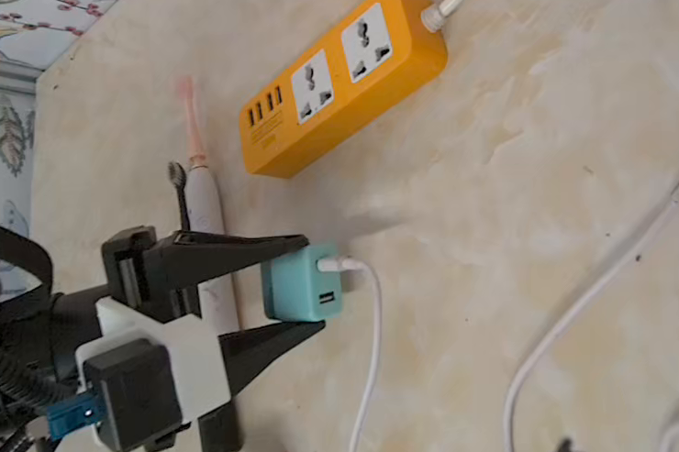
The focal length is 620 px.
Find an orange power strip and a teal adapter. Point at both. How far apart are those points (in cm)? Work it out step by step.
Orange power strip: pixel (380, 54), depth ≈ 34.6 cm
Teal adapter: pixel (300, 292), depth ≈ 33.9 cm
Offset across the image ≈ 13.0 cm
Depth offset = 34.6 − 33.9 = 0.7 cm
Distance = √(offset across the image² + depth offset²) = √(13.0² + 0.7²) = 13.0 cm
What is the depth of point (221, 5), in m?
0.52
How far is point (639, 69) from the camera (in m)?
0.28
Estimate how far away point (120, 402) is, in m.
0.22
